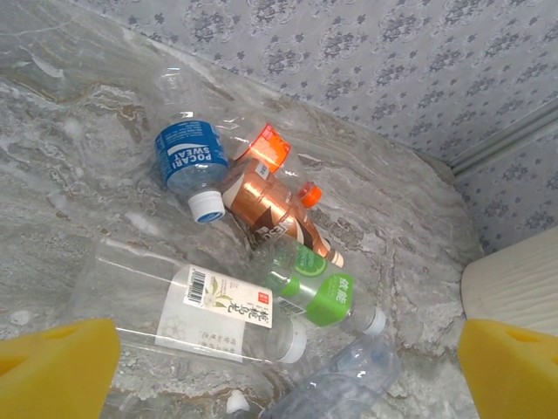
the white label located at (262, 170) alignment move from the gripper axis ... Left 1.0 inches, down 1.6 inches.
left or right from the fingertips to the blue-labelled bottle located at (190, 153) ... Left.
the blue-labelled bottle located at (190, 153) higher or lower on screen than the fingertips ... Higher.
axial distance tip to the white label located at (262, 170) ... 10.1 inches.
